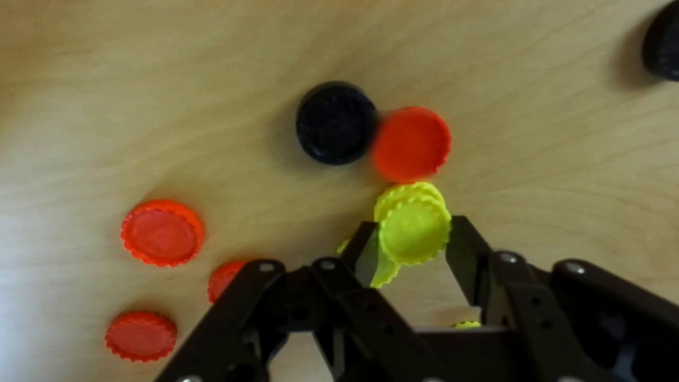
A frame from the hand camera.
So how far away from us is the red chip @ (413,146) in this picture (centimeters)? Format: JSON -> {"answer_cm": 16.0}
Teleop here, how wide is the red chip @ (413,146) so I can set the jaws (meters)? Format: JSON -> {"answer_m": 0.032}
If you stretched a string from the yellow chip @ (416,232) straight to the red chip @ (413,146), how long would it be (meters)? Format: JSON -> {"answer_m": 0.037}
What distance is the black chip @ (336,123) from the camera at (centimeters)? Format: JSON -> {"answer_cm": 14.8}
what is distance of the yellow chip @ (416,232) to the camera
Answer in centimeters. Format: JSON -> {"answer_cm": 16.6}
